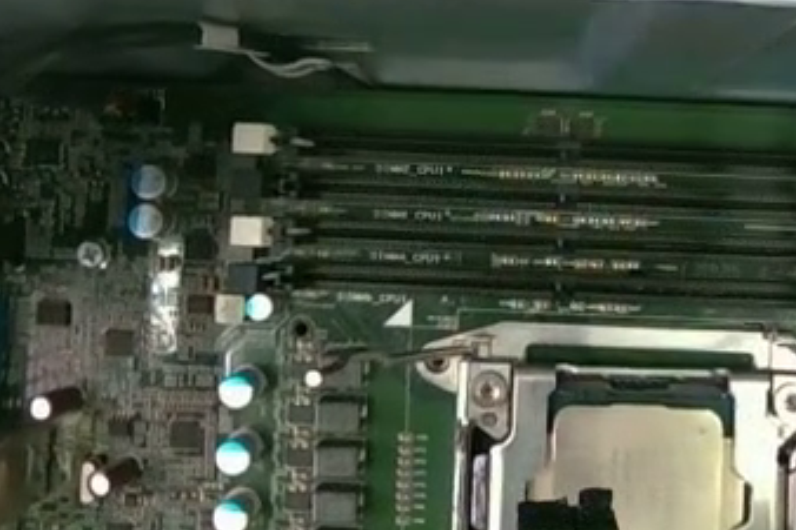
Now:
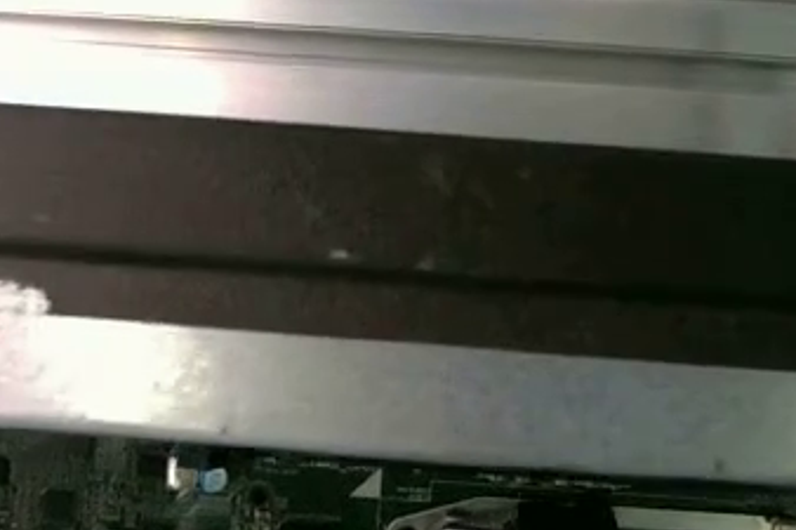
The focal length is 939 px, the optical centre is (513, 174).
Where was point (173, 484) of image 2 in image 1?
[220, 320]
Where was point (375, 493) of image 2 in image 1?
[407, 322]
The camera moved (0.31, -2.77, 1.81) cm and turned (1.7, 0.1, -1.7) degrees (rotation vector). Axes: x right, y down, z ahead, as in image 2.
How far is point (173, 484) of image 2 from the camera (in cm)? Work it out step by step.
Match in image 1: (220, 320)
Lens distortion: small
With the camera's turn undone = (220, 320) rotated by (-1.7, -0.1, 1.7) degrees = (212, 340)
Shift in y = 340 - 484 = -144 px
Pixels from centre = 340 - 174 = 166 px
Depth = (focal length × move down - pixels from centre × move ahead) / shift = (939 × (-2.77) - 166 × 1.81) / (-144) = (-2601.03 - 300.46) / (-144) = -2901.49 / (-144) = 20.1 cm
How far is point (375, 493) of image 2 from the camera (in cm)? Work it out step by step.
Match in image 1: (407, 322)
Lens distortion: small
With the camera's turn undone = (407, 322) rotated by (-1.7, -0.1, 1.7) degrees = (400, 347)
Shift in y = 347 - 493 = -146 px
Pixels from centre = 347 - 174 = 173 px
Depth = (focal length × move down - pixels from centre × move ahead) / shift = (939 × (-2.77) - 173 × 1.81) / (-146) = (-2601.03 - 313.13) / (-146) = -2914.16 / (-146) = 20.0 cm
